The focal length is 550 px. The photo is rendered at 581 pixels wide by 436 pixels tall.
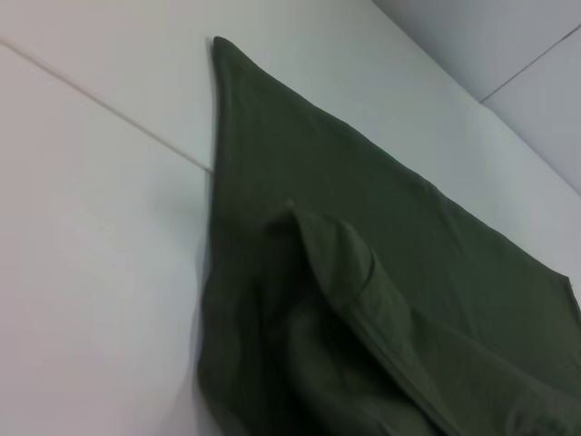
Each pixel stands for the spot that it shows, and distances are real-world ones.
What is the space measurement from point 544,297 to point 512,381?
200mm

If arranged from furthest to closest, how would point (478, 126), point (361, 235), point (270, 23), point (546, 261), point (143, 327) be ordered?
point (478, 126), point (546, 261), point (270, 23), point (361, 235), point (143, 327)

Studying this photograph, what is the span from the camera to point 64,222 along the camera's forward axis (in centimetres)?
23.9

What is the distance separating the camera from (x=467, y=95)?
88.1 cm

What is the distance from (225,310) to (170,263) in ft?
0.12

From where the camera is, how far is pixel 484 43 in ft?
2.83

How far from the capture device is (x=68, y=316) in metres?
0.22

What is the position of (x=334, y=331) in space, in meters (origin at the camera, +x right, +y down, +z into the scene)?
(0.028, 0.061, 0.304)

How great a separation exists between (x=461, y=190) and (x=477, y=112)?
30.4cm

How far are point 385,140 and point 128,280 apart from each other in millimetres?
359

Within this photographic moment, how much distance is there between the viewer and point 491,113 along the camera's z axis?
930mm

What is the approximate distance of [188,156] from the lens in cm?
32.3

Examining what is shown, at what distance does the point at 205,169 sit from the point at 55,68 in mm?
95

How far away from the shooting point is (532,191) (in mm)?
830

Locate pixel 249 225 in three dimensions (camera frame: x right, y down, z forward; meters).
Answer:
(-0.020, 0.002, 0.322)

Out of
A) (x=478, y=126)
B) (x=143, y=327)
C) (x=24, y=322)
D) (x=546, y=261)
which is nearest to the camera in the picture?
(x=24, y=322)

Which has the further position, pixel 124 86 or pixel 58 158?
pixel 124 86

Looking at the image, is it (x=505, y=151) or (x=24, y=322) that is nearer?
(x=24, y=322)

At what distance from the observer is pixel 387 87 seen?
0.64 m

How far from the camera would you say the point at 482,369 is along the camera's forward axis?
0.41m

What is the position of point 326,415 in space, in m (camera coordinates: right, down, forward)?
(0.020, 0.093, 0.266)

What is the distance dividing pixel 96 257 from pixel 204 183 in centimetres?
9.5
